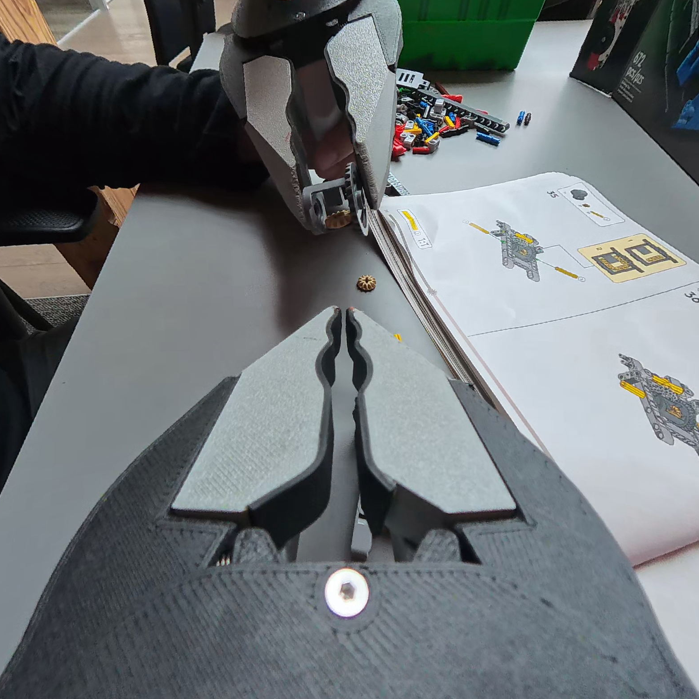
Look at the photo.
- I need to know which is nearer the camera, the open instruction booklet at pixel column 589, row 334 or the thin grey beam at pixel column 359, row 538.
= thin grey beam
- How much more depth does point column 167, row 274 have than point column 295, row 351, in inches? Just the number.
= 5.7
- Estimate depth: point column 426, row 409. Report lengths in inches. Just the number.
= 3.4
